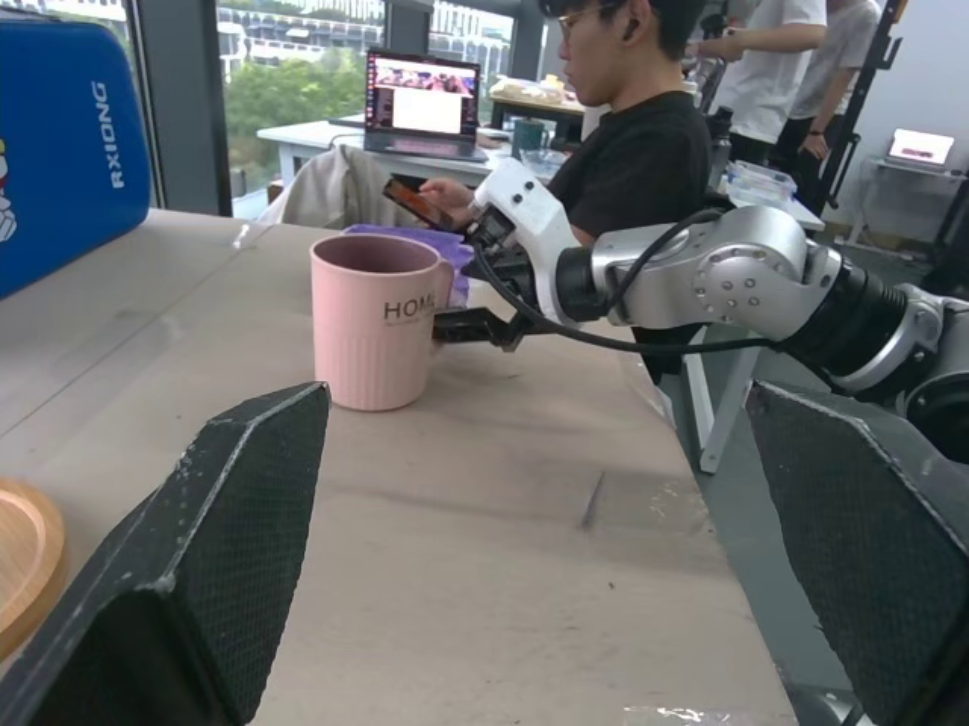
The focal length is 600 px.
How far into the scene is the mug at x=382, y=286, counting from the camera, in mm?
About 331mm.
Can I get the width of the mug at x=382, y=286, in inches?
2.8in wide.
